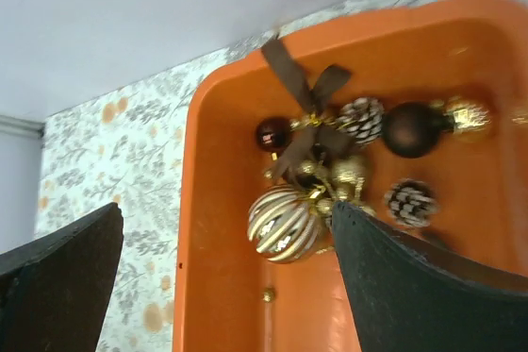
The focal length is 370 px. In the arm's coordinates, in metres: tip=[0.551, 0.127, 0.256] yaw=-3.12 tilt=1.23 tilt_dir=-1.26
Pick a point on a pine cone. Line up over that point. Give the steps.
Pine cone: pixel (409, 200)
Spot straight below the gripper: (395, 238)
Gap right in the picture ≈ 0.024 m
Gap up in the picture ≈ 0.026 m
Picture right, in the arm's axes = (cos(yaw), sin(yaw)) = (cos(-3.12), sin(-3.12)) = (-1.000, -0.022)
Picture up, in the arm's axes = (-sin(yaw), cos(yaw)) = (0.022, -1.000)
Move = gap right * picture right + gap up * picture up = 0.024 * (-1.000, -0.022) + 0.026 * (0.022, -1.000) = (-0.023, -0.027) m
Target = tip + move = (0.551, 0.127) + (-0.023, -0.027) = (0.528, 0.100) m
Length of the move = sqrt((-0.023)^2 + (-0.027)^2) = 0.035 m
Lined up before moving (within 0.02 m)? 0.035 >= 0.02, so no
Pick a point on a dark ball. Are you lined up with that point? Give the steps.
Dark ball: pixel (411, 126)
Spot straight below the gripper: (395, 238)
Gap right in the picture ≈ 0.035 m
Gap up in the picture ≈ 0.082 m
Picture right, in the arm's axes = (cos(yaw), sin(yaw)) = (cos(-3.12), sin(-3.12)) = (-1.000, -0.022)
Picture up, in the arm's axes = (-sin(yaw), cos(yaw)) = (0.022, -1.000)
Move = gap right * picture right + gap up * picture up = 0.035 * (-1.000, -0.022) + 0.082 * (0.022, -1.000) = (-0.033, -0.083) m
Target = tip + move = (0.551, 0.127) + (-0.033, -0.083) = (0.518, 0.044) m
Length of the move = sqrt((-0.033)^2 + (-0.083)^2) = 0.089 m
Lined up (within 0.02 m)? 0.089 >= 0.02, so no
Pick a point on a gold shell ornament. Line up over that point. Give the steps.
Gold shell ornament: pixel (288, 230)
Spot straight below the gripper: (395, 238)
Gap right in the picture ≈ -0.070 m
Gap up in the picture ≈ 0.007 m
Picture right, in the arm's axes = (cos(yaw), sin(yaw)) = (cos(-3.12), sin(-3.12)) = (-1.000, -0.022)
Picture up, in the arm's axes = (-sin(yaw), cos(yaw)) = (0.022, -1.000)
Move = gap right * picture right + gap up * picture up = -0.070 * (-1.000, -0.022) + 0.007 * (0.022, -1.000) = (0.070, -0.005) m
Target = tip + move = (0.551, 0.127) + (0.070, -0.005) = (0.621, 0.122) m
Length of the move = sqrt(0.070^2 + (-0.005)^2) = 0.070 m
Lined up before moving (within 0.02 m)? 0.070 >= 0.02, so no
